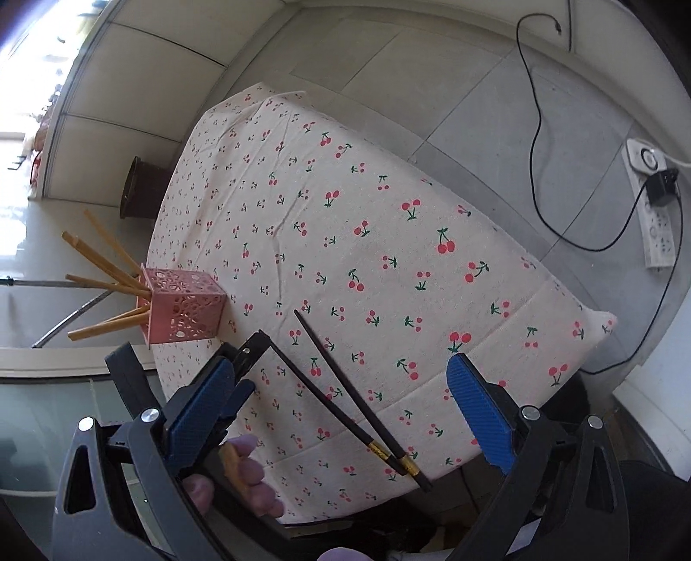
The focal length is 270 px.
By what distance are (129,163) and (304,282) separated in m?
1.207

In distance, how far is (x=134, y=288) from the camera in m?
0.203

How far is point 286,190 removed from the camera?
0.258 meters

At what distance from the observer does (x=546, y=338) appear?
5.06 inches

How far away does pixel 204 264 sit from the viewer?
0.351m

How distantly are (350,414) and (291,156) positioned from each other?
26.1 centimetres

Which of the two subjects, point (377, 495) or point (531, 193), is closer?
point (377, 495)

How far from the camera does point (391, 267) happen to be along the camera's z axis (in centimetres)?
19.3

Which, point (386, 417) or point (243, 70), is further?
point (243, 70)

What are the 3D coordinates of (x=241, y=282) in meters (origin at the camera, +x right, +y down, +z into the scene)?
(-0.116, -0.003, 0.296)

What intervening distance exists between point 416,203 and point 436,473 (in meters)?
0.210

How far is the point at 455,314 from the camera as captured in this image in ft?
0.542

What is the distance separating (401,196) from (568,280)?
33.3 cm

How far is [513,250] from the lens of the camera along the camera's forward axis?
146 millimetres

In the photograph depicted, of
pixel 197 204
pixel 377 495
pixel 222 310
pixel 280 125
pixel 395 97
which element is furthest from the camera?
pixel 395 97

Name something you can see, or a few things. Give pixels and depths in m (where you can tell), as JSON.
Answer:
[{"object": "dark bin", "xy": [143, 190], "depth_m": 0.752}, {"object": "power strip", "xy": [649, 211]}, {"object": "pink perforated holder", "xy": [183, 308], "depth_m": 0.270}]

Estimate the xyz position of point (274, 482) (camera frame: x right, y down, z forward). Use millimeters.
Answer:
(-86, 254, 266)

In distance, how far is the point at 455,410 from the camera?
160mm
